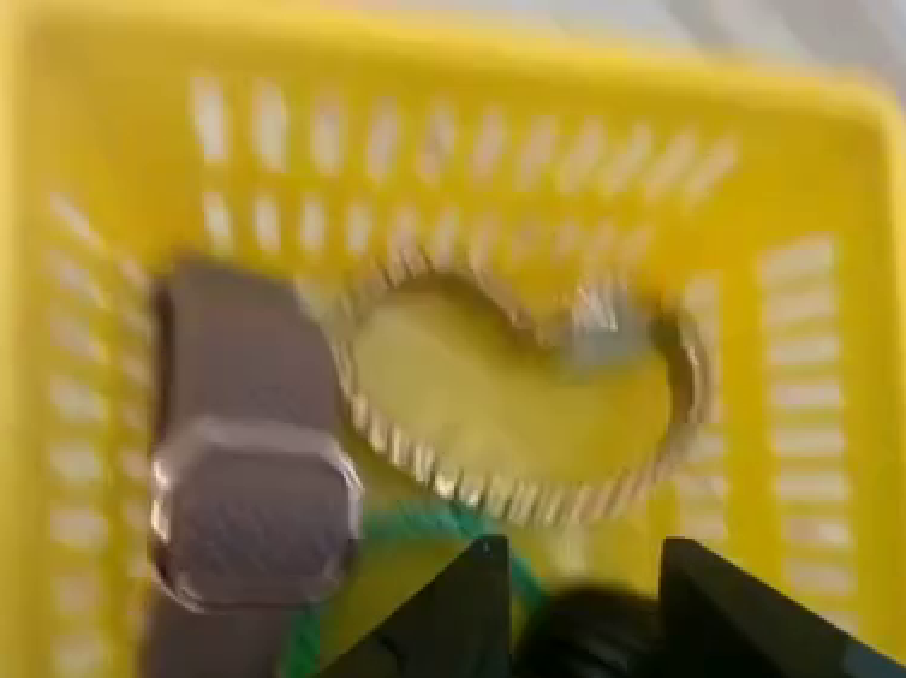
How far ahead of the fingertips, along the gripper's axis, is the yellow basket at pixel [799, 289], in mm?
About 28 millimetres.
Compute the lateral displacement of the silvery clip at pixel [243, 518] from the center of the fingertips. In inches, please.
Something like 1.7 inches to the left.
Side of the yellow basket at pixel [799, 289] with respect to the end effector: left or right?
Easy: right.
